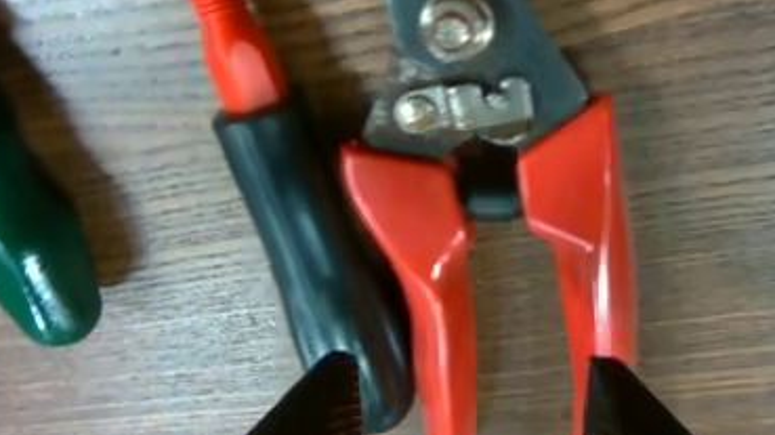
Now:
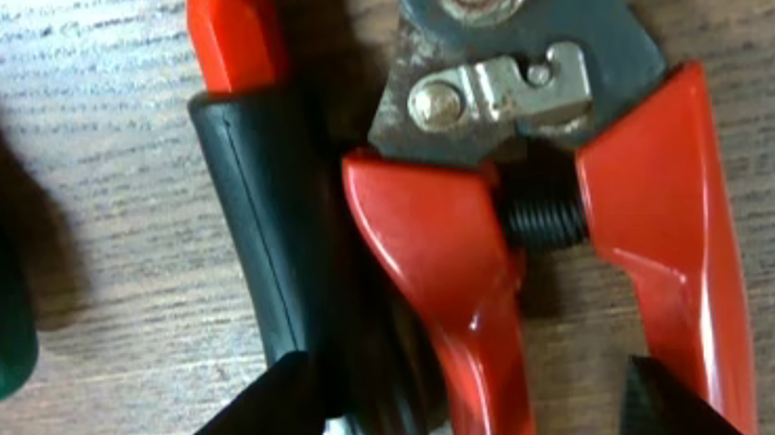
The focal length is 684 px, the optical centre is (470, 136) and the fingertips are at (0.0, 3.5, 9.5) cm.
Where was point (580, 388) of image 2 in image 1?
[517, 319]
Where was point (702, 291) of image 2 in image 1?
[602, 260]
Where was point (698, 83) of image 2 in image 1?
[608, 111]
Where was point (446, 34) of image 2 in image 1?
[427, 62]
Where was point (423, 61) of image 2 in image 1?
[408, 80]
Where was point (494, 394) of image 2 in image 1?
[448, 325]
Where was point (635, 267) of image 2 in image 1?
[556, 240]
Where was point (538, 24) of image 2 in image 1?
[496, 62]
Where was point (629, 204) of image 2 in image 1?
[554, 195]
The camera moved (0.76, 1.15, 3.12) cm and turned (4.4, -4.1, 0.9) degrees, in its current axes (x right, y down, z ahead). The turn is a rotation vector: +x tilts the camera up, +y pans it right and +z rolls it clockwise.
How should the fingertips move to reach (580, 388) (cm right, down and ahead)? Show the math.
In image 1: (517, 319)
Lens distortion: too large to triangulate
Estimated depth ≈ 11.6 cm
Right of the camera = (x - centre x) · depth / focal length = (580 - 470) · 11.6 / 684 = 1.9 cm
Down from the camera = (y - centre y) · depth / focal length = (388 - 136) · 11.6 / 684 = 4.3 cm
From the fingertips = (right, down, depth) - fingertips = (1.9, 4.3, 11.6) - (0.0, 3.5, 9.5) = (1.9, 0.8, 2.1) cm
Between the fingers? no
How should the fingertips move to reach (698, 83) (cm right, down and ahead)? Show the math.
In image 1: (608, 111)
Lens distortion: small
With the camera's turn undone = (608, 111) rotated by (-4.4, 4.1, -0.9) degrees = (660, 161)
Shift in y = 161 - 83 = 78 px
Pixels from centre = 161 - 136 = 25 px
Depth = (focal length · move down - pixels from centre · move ahead) / shift = (684 · 1.15 - 25 · 3.12) / 78 = (786.6 - 78) / 78 = 708.6 / 78 = 9.1 cm
Right of the camera = (x - centre x) · depth / focal length = (698 - 470) · 9.1 / 684 = 3.0 cm
Down from the camera = (y - centre y) · depth / focal length = (83 - 136) · 9.1 / 684 = -0.7 cm
From the fingertips = (right, down, depth) - fingertips = (3.0, -0.7, 9.1) - (0.0, 3.5, 9.5) = (3.0, -4.2, -0.4) cm
Between the fingers? no
